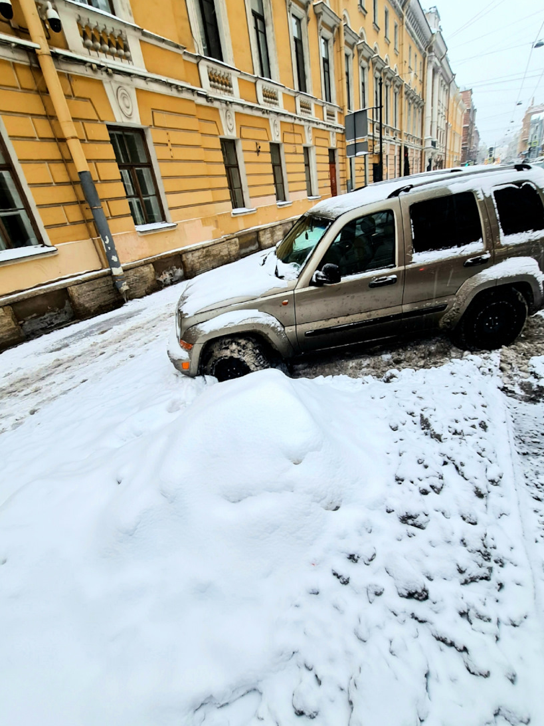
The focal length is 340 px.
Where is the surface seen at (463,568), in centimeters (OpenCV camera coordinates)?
(98, 105, 175)

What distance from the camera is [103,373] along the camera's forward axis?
4.45 m

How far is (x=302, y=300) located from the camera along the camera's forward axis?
332cm

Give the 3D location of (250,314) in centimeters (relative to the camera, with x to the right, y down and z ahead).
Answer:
(-21, -46, 328)

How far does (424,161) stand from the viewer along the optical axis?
1417 inches

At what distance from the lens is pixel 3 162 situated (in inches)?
220

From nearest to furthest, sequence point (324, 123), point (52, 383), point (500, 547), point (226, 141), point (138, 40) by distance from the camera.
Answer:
point (500, 547)
point (52, 383)
point (138, 40)
point (226, 141)
point (324, 123)

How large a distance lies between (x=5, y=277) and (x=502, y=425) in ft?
22.8

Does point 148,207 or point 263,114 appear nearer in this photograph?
point 148,207

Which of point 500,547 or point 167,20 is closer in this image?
point 500,547

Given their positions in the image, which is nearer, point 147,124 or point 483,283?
point 483,283

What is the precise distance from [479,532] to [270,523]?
1.18 m

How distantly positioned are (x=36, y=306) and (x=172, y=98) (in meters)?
5.77

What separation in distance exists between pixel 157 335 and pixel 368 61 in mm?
22991

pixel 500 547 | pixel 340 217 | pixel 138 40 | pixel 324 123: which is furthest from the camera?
pixel 324 123

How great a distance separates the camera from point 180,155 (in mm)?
8281

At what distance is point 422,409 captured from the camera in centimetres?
289

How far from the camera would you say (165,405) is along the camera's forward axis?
3.33 metres

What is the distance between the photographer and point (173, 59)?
7758 millimetres

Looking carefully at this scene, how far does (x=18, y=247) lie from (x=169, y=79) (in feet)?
16.6

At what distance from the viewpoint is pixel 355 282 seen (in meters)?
3.31

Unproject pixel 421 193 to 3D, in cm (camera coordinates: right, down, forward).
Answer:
(141, -161, 329)

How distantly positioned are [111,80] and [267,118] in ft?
20.5
